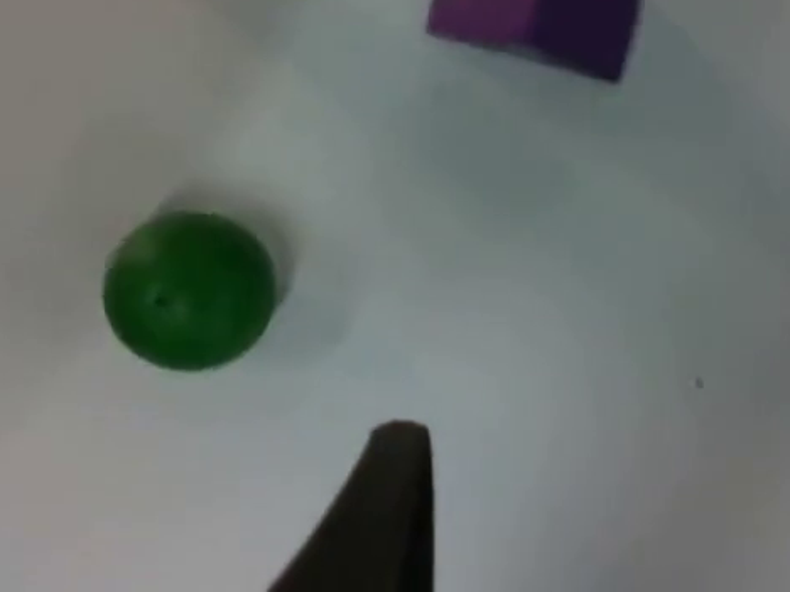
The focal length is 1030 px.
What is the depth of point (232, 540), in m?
0.29
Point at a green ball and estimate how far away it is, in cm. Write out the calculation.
Pixel: (191, 292)
Edges: (114, 253), (263, 328)
Apparent size = sqrt((263 - 114)**2 + (328 - 253)**2) = 167 px
Real size ~ 4.3 cm
Distance from the camera = focal length * real size / apparent size = 1030 * 4.3 / 167 = 26.5 cm
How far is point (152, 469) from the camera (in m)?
0.29
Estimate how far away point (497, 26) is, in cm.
27.5
